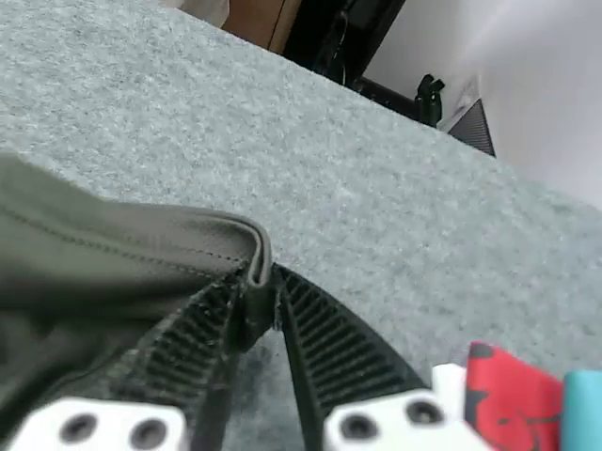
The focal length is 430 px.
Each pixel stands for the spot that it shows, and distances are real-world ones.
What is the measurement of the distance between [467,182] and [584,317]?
0.11 m

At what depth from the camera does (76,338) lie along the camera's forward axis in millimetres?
160

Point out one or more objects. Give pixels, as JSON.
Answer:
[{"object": "shirt", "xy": [113, 253]}]

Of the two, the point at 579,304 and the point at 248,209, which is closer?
the point at 248,209

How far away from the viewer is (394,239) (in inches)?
10.16

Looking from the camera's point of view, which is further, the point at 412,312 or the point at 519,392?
the point at 412,312

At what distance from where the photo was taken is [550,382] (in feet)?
0.62

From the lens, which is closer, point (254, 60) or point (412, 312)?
point (412, 312)

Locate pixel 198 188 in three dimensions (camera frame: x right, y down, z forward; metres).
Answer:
(-0.053, -0.017, 0.232)

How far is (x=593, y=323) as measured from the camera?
0.873 ft

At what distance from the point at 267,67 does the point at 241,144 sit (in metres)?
0.09

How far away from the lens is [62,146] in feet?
0.73

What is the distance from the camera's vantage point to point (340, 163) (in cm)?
28.4

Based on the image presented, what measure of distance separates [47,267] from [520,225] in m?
0.29

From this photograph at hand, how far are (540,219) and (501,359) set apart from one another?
0.542 feet

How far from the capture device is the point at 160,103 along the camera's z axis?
261mm

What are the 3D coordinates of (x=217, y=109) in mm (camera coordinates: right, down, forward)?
(-50, -71, 274)

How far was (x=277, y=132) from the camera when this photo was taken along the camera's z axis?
28.0 cm
